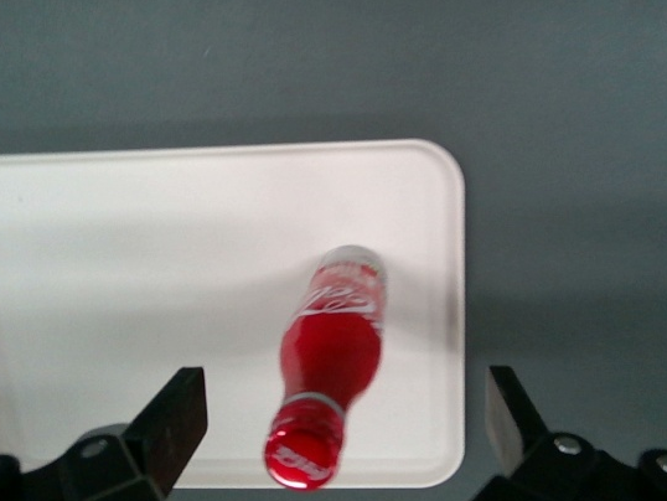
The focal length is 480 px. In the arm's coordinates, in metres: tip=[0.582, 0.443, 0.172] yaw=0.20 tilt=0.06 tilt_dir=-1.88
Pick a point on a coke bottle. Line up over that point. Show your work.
Coke bottle: at (327, 385)
Where the gripper would land: (366, 242)
Error right in the picture: about -0.007 m
Error up in the picture: about -0.013 m
Picture right, in the arm's axes = (cos(yaw), sin(yaw)) = (cos(0.20), sin(0.20)) = (0.980, 0.199)
Picture up, in the arm's axes = (-sin(yaw), cos(yaw)) = (-0.199, 0.980)
Move = error right * picture right + error up * picture up = -0.007 * (0.980, 0.199) + (-0.013) * (-0.199, 0.980) = (-0.004, -0.014) m
Target = tip + move = (0.582, 0.443) + (-0.004, -0.014) = (0.578, 0.429) m
Length of the move = sqrt((-0.004)^2 + (-0.014)^2) = 0.015 m
Lined up before moving (within 0.02 m)? 0.015 < 0.02, so yes
